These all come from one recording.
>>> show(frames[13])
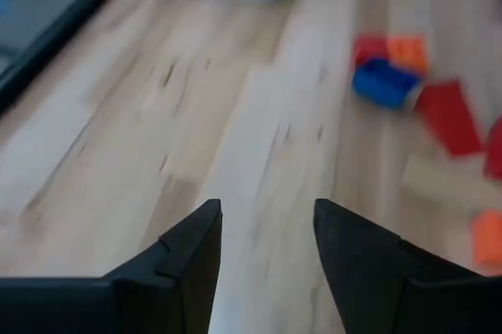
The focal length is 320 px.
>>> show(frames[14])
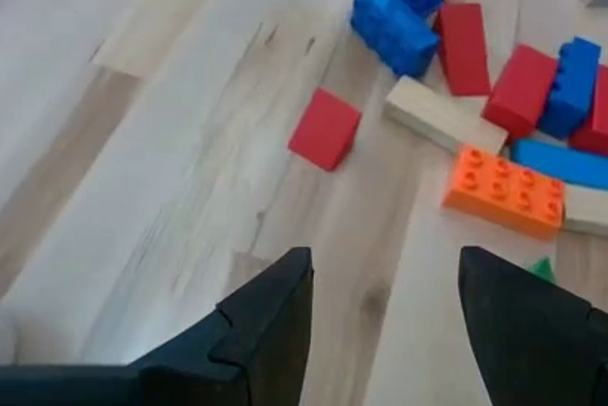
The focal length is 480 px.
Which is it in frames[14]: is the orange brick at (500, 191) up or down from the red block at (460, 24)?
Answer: Down
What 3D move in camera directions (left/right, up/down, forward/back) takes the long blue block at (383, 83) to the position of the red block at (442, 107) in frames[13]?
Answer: Right: 0.042 m, then down: 0.023 m, then back: 0.013 m
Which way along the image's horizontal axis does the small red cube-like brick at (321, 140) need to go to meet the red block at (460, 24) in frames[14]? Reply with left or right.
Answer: Right
